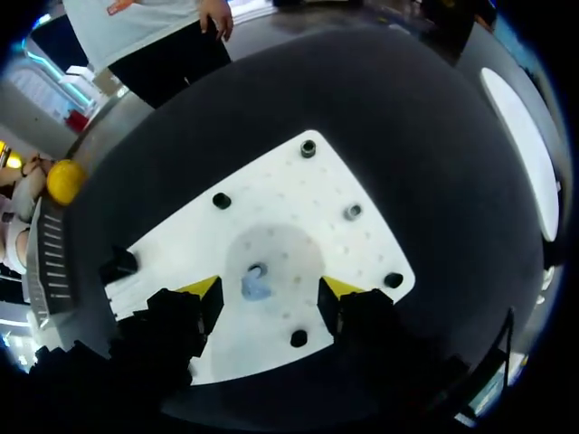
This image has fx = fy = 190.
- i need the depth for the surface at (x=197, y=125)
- 18.5 cm from the camera.
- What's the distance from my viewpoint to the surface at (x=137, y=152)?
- The camera is 19.4 cm from the surface at (x=137, y=152).
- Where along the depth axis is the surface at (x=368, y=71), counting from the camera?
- The camera is 17.3 cm from the surface at (x=368, y=71).
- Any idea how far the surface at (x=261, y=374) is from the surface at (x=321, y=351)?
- 5.4 cm
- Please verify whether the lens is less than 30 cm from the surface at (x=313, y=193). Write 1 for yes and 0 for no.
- 1
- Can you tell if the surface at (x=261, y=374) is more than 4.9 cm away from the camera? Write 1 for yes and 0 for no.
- 1
